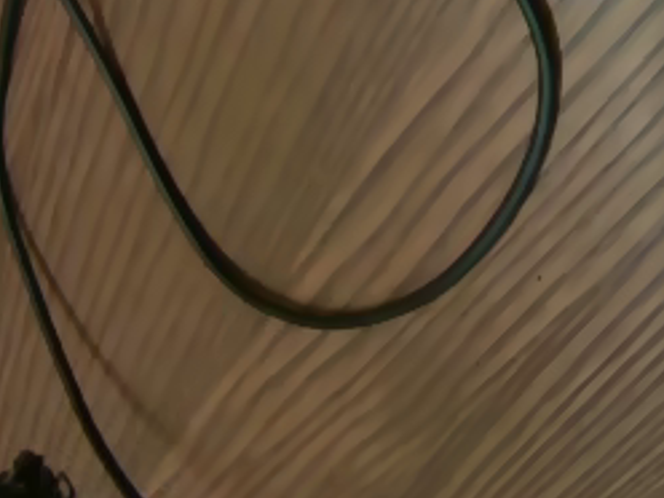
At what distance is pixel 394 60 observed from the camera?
0.775ft

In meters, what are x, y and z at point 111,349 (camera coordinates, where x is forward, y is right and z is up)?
(0.365, -0.083, -0.038)

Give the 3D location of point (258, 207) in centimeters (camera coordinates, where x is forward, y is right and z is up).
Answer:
(28.8, -2.2, 1.4)

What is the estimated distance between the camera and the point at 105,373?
1.224 feet

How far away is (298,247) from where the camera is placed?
0.283 metres

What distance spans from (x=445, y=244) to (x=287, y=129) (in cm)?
6.1

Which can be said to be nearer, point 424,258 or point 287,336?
point 424,258

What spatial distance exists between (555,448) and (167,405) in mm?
165

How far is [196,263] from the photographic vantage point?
316mm

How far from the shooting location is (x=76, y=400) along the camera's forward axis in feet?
1.245

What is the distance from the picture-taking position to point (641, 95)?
195 millimetres

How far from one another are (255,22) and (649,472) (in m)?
0.171

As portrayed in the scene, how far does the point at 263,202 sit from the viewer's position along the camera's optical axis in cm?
28.5

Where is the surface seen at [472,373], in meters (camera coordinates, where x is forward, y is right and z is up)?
(0.256, 0.042, -0.037)

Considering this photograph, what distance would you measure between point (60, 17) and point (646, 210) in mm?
214

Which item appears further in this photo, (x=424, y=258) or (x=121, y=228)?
(x=121, y=228)

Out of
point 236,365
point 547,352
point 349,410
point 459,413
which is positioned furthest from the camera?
point 236,365

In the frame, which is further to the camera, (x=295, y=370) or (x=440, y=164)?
(x=295, y=370)

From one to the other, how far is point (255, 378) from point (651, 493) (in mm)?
144

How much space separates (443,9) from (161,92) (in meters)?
0.113

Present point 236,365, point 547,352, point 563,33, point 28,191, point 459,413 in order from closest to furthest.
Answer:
point 563,33 → point 547,352 → point 459,413 → point 236,365 → point 28,191

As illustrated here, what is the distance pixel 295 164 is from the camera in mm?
272

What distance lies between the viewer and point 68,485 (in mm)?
420
